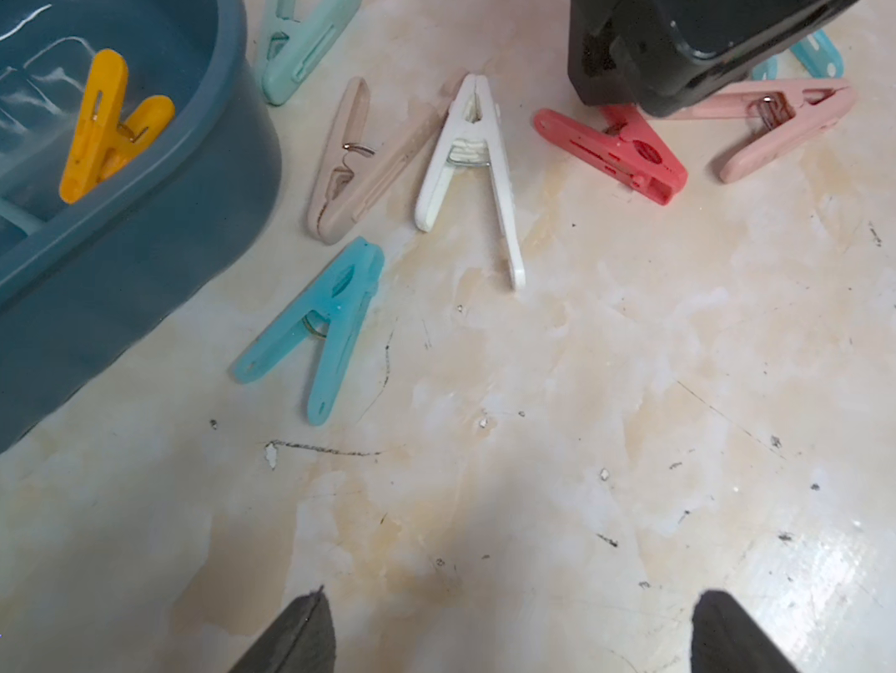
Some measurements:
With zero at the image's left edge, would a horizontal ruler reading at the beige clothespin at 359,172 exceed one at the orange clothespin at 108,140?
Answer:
yes
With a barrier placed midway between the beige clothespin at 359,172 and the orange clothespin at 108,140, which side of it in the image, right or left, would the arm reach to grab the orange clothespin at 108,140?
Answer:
left
